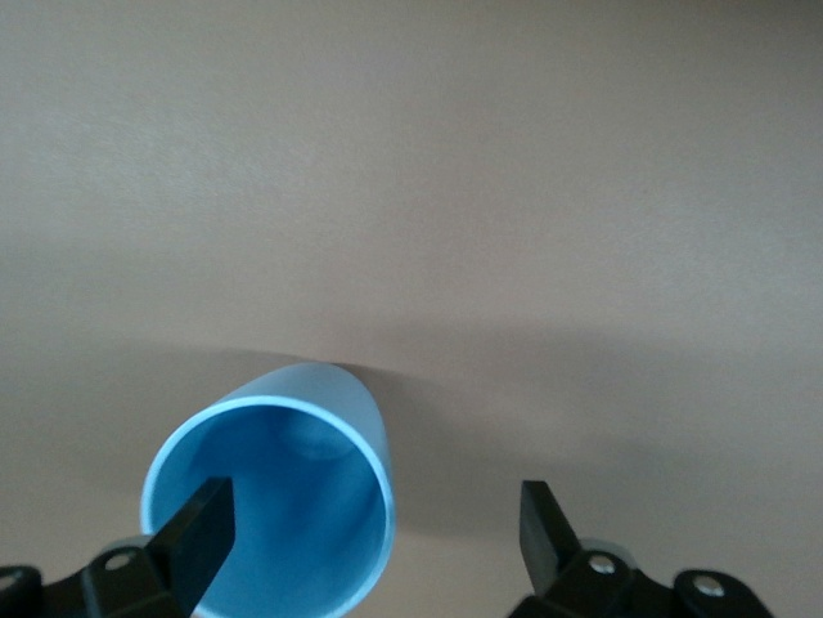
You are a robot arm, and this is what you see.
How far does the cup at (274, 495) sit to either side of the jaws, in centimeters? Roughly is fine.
Close to 5 centimeters left.
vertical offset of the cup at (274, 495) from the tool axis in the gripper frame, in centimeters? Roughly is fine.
It's 3 centimeters down in the gripper's frame.
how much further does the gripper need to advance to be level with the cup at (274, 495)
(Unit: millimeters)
About 57 millimeters along the axis.
